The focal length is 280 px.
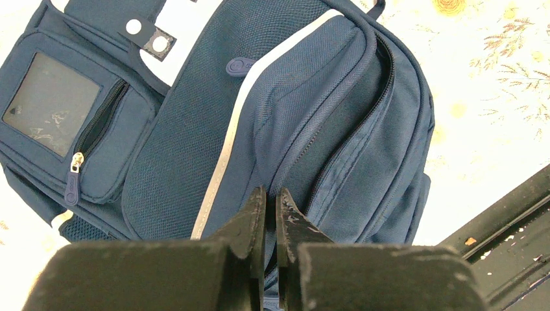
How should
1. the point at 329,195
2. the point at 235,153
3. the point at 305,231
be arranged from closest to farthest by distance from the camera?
the point at 305,231
the point at 235,153
the point at 329,195

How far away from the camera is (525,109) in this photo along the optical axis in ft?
1.11

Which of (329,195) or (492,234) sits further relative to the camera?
(492,234)

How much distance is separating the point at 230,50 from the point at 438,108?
0.27 metres

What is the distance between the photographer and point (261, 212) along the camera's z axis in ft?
0.34

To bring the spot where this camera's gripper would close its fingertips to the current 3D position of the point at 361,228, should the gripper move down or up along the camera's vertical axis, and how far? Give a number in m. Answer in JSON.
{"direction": "down", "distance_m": 0.032}

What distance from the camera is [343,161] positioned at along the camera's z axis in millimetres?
184

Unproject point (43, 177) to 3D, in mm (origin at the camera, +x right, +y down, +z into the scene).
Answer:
(-216, 17, 255)

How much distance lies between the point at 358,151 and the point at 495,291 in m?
0.29

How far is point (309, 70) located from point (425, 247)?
0.13 m

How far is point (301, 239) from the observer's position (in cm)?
7.9

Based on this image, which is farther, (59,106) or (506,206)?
(506,206)

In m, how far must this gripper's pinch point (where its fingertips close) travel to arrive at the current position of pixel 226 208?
0.03

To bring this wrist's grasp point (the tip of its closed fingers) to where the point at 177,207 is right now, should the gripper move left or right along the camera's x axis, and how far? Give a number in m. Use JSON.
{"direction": "left", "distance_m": 0.069}

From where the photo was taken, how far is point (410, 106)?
0.20m

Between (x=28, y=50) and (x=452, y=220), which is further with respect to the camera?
(x=452, y=220)

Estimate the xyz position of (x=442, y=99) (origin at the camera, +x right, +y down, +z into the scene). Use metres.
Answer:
(0.203, -0.073, 0.339)

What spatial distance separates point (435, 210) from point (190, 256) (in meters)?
0.36

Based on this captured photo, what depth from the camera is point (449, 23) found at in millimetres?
344

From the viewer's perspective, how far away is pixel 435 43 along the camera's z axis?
13.51 inches

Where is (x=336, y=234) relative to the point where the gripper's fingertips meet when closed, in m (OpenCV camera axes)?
(0.045, 0.035, 0.047)

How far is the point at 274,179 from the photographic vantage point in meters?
0.14

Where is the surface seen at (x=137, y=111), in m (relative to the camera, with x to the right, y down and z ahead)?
(-0.123, -0.042, 0.244)

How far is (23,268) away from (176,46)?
33.1 centimetres

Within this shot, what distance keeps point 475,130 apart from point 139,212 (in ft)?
1.24

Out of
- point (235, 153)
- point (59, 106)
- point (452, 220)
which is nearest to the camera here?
point (235, 153)

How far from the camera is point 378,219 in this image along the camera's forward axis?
0.21 meters
